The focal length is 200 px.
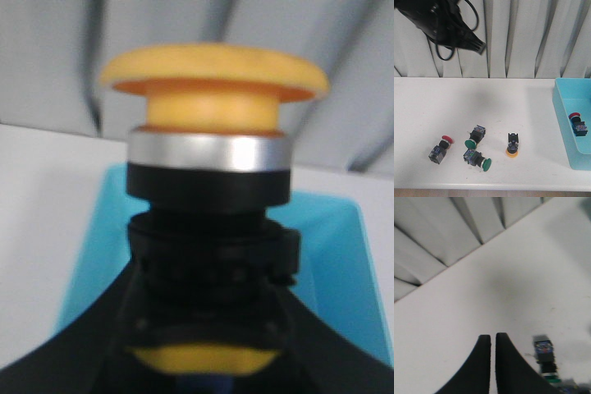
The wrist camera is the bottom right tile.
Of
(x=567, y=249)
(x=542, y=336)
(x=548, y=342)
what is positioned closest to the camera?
(x=548, y=342)

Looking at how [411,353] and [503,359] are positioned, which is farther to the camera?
[411,353]

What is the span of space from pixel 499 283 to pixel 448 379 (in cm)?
25.3

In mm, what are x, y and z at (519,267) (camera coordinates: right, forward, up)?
(69, 510, 71)

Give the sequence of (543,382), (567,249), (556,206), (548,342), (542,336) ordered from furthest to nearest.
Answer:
(556,206), (567,249), (542,336), (548,342), (543,382)

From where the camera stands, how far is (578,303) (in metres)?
0.45

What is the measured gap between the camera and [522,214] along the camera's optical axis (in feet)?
1.76

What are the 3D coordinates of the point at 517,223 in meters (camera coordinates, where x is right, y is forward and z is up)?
(0.068, 0.548, 0.199)

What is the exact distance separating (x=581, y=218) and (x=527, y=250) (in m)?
0.16

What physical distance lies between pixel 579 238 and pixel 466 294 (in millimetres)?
317

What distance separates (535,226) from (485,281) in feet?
0.65

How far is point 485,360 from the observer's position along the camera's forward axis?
0.08 meters

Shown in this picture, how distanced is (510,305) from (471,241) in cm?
19.0

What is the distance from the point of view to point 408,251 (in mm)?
416

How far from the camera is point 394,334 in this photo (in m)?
0.55

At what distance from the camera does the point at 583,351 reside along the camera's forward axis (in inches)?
16.24

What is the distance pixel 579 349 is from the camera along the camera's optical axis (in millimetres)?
416

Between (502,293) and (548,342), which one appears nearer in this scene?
(548,342)

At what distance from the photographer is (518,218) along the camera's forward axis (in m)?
0.54

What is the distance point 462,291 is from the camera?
0.53 meters

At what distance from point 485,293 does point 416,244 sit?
19.5 cm

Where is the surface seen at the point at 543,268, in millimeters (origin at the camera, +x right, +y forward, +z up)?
(126, 493, 67)

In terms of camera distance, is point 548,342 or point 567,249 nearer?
point 548,342
